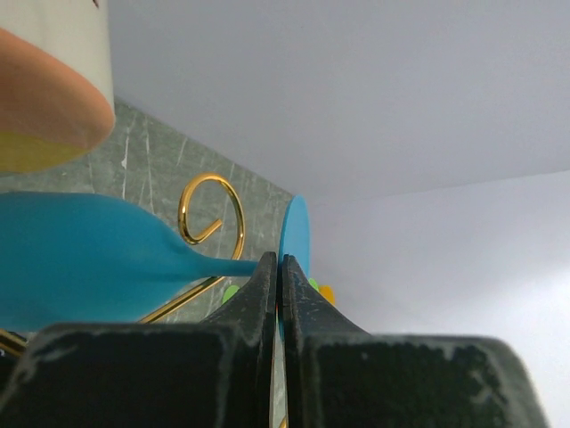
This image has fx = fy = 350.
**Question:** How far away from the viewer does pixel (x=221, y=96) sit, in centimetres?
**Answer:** 50.9 centimetres

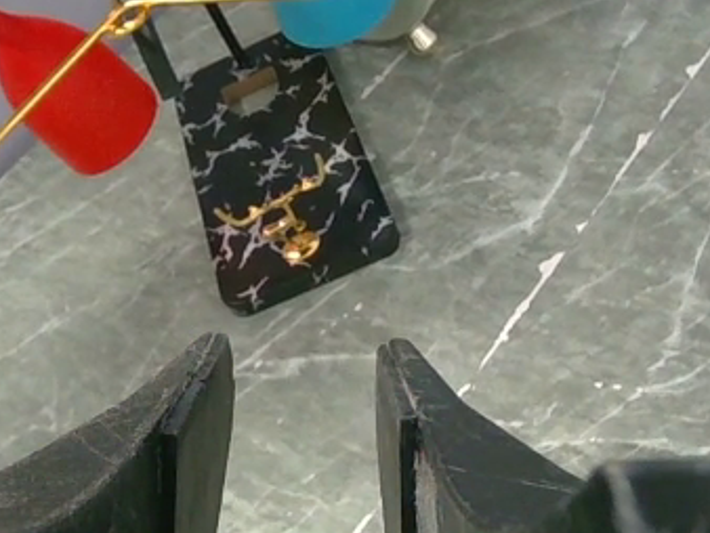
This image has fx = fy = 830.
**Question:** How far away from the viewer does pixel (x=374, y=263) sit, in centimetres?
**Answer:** 60.8 centimetres

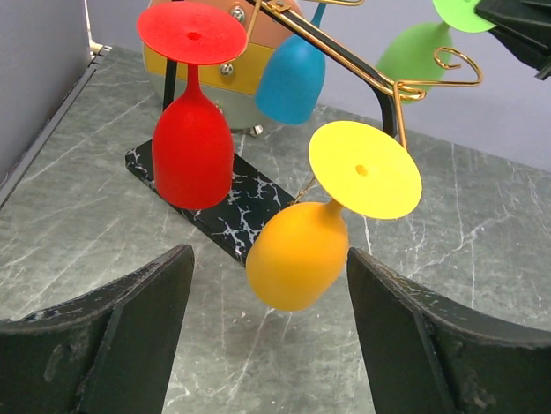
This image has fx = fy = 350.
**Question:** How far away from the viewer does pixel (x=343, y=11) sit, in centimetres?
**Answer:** 61.2 centimetres

